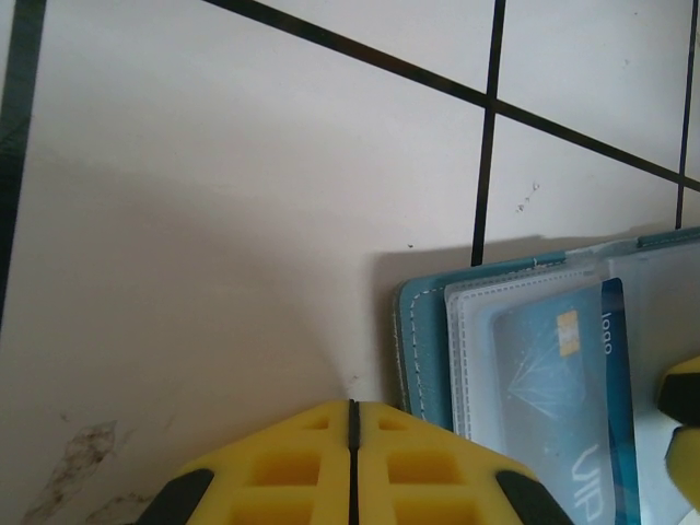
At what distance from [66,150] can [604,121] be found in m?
0.148

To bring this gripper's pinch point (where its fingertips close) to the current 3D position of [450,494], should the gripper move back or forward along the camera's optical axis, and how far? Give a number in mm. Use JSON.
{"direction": "back", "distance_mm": 37}

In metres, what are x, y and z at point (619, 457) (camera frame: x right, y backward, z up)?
(0.078, -0.123, -0.055)

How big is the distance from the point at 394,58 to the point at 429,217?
0.038 m

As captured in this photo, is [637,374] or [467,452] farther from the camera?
[637,374]

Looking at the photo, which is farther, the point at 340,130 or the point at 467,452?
the point at 340,130

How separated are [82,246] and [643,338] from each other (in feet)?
0.496

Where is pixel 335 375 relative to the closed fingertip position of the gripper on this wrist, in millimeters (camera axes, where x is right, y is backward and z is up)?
(-4, 0, 10)

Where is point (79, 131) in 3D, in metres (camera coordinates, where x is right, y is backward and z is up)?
(-0.045, -0.072, 0.022)

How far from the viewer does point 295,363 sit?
0.295 feet

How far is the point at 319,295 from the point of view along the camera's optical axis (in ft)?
0.303

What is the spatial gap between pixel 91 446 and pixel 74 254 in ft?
0.107

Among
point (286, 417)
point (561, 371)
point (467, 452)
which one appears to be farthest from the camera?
point (561, 371)

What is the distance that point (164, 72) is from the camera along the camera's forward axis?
0.254ft

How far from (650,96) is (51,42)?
6.92 inches

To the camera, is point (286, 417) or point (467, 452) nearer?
point (467, 452)

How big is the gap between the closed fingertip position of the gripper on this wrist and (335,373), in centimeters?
1.1

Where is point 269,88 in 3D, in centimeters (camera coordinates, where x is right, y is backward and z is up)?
(-1.6, -8.7, 3.6)

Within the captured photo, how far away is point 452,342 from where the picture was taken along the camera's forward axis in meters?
0.095

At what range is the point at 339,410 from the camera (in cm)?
8.4

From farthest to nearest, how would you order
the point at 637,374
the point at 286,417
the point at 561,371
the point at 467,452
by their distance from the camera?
the point at 637,374
the point at 561,371
the point at 286,417
the point at 467,452

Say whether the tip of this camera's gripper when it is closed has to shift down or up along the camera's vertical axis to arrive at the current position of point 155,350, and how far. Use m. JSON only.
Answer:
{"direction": "up", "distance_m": 0.019}

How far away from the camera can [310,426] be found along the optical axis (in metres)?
0.078

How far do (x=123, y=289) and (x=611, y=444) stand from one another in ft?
0.429

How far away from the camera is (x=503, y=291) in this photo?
0.330 feet

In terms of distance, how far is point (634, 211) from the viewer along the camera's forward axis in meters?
0.147

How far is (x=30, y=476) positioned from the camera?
69mm
